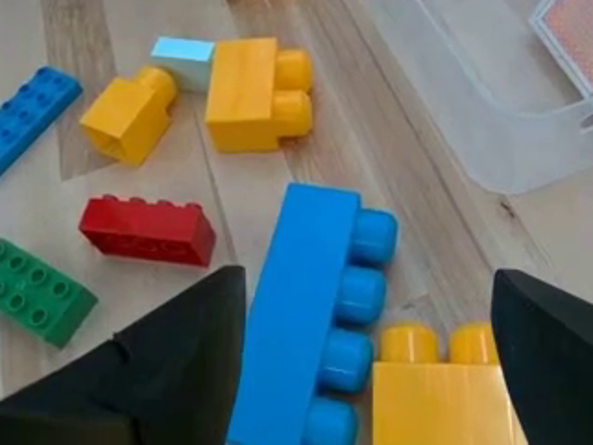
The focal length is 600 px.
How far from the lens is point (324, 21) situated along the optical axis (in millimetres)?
404

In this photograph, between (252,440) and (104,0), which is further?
(104,0)

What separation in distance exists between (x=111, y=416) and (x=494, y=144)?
0.27 meters

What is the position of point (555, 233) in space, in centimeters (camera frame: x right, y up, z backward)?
(13.5, -0.6, -30.9)

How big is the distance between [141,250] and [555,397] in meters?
0.27

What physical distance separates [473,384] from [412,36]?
0.658 feet

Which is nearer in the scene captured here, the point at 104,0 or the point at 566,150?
the point at 566,150

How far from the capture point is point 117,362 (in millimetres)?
70

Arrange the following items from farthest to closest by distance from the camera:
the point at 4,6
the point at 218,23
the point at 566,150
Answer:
the point at 4,6, the point at 218,23, the point at 566,150

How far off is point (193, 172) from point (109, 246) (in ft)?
0.21

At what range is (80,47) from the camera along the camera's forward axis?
424 mm

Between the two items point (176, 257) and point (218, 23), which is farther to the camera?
point (218, 23)

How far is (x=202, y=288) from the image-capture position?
0.312 feet

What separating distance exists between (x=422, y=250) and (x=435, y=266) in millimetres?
11

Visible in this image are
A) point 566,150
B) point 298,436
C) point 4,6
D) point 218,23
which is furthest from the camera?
point 4,6

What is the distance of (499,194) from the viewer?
12.80 inches

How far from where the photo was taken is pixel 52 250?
34.7 centimetres

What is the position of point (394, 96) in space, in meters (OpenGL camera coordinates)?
(0.061, 0.078, -0.366)

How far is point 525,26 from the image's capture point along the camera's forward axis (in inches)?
14.86

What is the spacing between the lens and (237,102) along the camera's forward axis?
1.118 feet

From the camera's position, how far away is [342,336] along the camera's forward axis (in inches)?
10.87

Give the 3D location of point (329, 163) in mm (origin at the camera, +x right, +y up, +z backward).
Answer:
(20, 35, -350)

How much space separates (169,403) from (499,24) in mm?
376
